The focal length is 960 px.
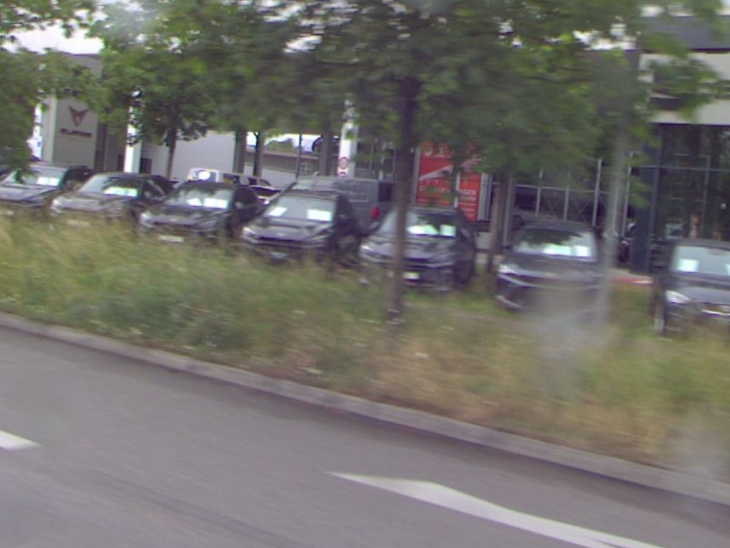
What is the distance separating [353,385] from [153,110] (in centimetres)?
1694

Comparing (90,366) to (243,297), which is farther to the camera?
(243,297)

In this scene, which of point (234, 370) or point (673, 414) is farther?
point (234, 370)

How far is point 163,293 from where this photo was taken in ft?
36.1

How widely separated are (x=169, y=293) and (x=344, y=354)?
2.74 meters

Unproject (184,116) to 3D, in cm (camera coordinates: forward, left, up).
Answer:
(2442, 456, 386)

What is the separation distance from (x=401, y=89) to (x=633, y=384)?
4162 mm

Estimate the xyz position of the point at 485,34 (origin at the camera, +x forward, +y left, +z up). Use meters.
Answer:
(9.35, -1.19, 2.26)

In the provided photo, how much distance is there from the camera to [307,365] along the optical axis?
30.3ft

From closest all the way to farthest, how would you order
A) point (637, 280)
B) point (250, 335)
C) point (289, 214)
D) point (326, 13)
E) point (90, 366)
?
1. point (326, 13)
2. point (90, 366)
3. point (250, 335)
4. point (289, 214)
5. point (637, 280)

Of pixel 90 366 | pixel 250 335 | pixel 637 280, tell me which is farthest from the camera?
pixel 637 280

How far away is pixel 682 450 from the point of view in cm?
739

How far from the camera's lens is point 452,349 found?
387 inches

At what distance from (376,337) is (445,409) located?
64.2 inches

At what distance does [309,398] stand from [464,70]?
10.6 feet

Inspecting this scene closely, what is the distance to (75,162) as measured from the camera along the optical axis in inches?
1166

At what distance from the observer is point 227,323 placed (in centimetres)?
1010

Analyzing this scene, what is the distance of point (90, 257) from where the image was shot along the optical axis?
1249cm

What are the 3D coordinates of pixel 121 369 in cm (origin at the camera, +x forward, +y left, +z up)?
(953, 238, -89)

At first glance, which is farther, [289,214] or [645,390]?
[289,214]

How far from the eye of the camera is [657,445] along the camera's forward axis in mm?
7424

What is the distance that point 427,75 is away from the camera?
8.81 m

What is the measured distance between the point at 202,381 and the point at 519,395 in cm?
307
